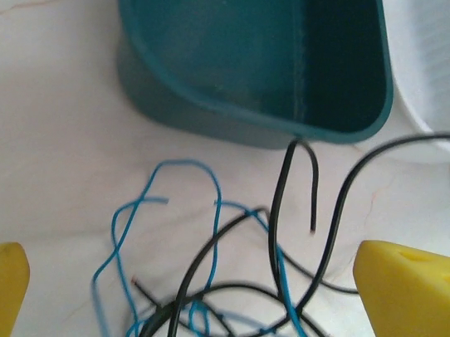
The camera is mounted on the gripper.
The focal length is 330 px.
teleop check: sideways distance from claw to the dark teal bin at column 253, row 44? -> 4.9 centimeters to the right, more or less.
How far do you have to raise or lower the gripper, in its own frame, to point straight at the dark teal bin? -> I'd say 2.9 centimeters up.
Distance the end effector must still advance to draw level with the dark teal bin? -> Estimated 18.1 centimeters.
